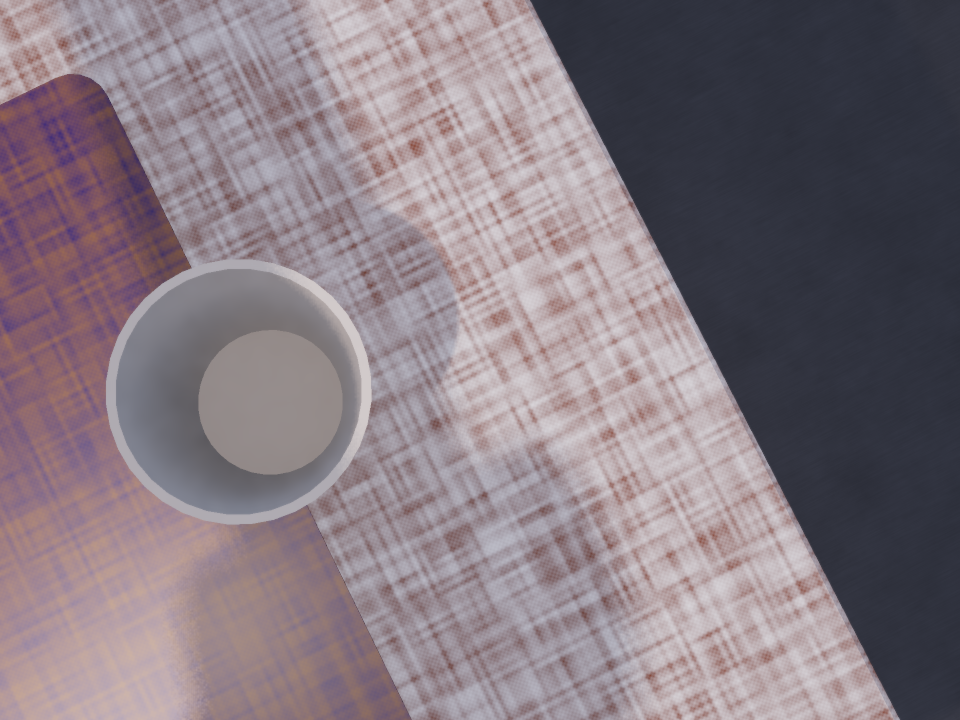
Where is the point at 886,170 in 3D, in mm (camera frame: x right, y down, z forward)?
(353, -165, 1555)

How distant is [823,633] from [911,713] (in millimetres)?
945

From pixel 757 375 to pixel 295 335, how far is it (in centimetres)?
95.7

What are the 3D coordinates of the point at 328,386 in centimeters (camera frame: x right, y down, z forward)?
(-5.4, 0.9, 63.6)

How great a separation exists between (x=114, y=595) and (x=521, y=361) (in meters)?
0.167

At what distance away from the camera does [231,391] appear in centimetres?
63.6

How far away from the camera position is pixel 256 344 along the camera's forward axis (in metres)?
0.637

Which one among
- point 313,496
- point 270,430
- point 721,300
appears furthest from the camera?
point 721,300

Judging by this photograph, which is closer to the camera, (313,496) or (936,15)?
(313,496)

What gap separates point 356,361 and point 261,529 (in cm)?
10.6

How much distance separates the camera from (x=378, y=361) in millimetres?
642

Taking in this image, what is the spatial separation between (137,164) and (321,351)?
9.5 cm

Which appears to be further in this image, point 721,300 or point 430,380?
point 721,300

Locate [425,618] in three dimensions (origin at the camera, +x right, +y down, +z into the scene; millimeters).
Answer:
(-19, 92, 637)

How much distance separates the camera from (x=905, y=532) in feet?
5.036

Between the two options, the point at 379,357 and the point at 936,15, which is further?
the point at 936,15

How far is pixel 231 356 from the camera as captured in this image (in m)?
0.637

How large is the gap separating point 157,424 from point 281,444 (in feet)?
0.197

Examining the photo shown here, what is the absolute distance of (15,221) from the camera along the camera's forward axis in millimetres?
644

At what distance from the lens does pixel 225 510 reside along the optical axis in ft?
1.822

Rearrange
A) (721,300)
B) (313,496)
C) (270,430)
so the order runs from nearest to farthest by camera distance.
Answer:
(313,496) < (270,430) < (721,300)

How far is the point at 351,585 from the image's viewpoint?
637 millimetres

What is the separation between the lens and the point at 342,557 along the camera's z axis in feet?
2.093
